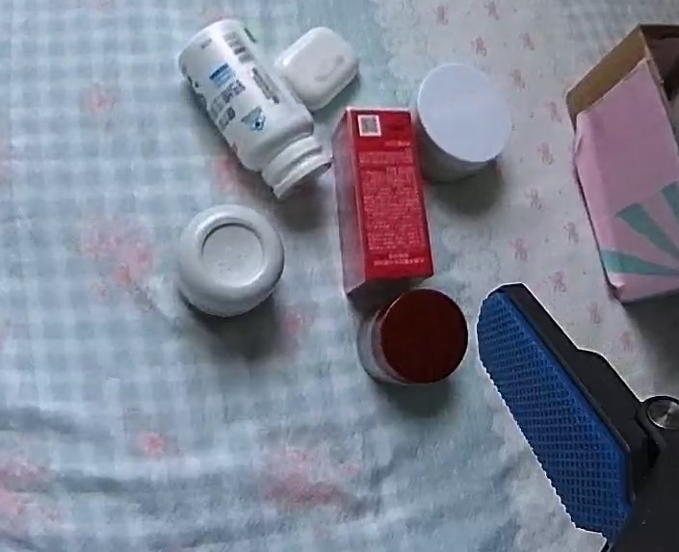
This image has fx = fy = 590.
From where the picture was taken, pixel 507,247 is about 39.6 centimetres away.
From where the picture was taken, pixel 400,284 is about 34.9 centimetres away.
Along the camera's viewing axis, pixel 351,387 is 34.5 centimetres out.
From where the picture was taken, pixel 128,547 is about 28.7 centimetres away.
